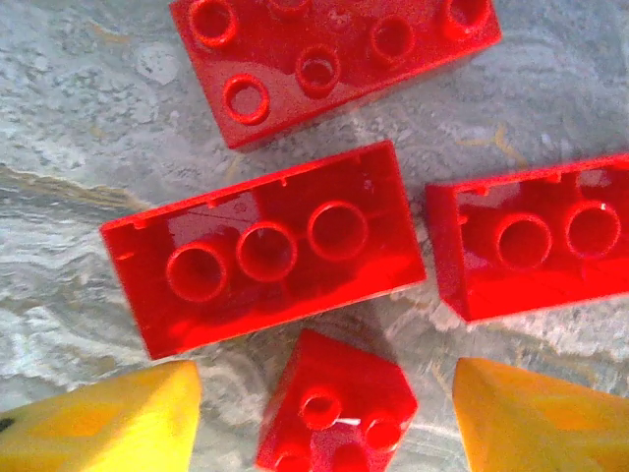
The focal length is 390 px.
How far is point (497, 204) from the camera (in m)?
0.098
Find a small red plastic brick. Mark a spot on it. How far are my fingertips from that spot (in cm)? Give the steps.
Where the fingertips would meet: pixel (324, 381), depth ~ 9.3 cm
Small red plastic brick: pixel (532, 240), depth ~ 8.8 cm
Ahead = object depth - fingertip depth = 8.8 - 9.3 = -0.5 cm
Right of the fingertips ~ 4.7 cm
Down from the fingertips ~ -3.4 cm
Distance = sqrt(ahead**2 + right**2 + down**2) = sqrt((-0.5)**2 + 4.7**2 + (-3.4)**2) = 5.8 cm
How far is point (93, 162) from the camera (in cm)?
10.1
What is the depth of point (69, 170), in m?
0.101
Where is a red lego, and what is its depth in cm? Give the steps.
Location: (311, 238)
Edge pixels: (126, 292), (408, 210)
Size in the image = sqrt((408 - 126)**2 + (292 - 210)**2) = 294 px
Actual size ~ 6.4 cm
Depth = focal length * actual size / size in the image = 390 * 6.4 / 294 = 8.5 cm
